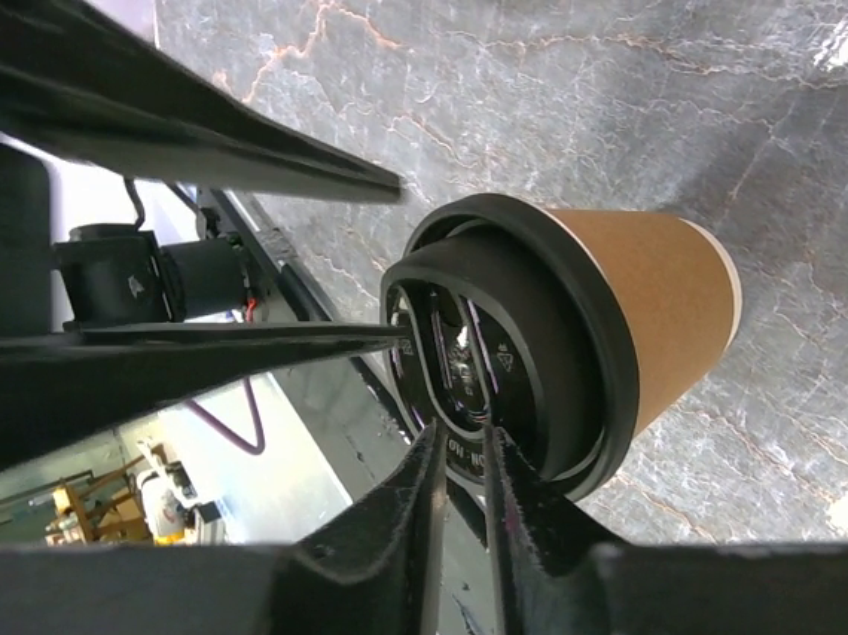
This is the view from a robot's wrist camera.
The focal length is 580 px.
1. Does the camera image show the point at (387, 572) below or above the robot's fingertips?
below
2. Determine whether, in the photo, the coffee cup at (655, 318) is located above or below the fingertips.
above
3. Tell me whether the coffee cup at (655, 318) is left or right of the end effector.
right
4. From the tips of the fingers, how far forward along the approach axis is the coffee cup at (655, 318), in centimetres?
1.9
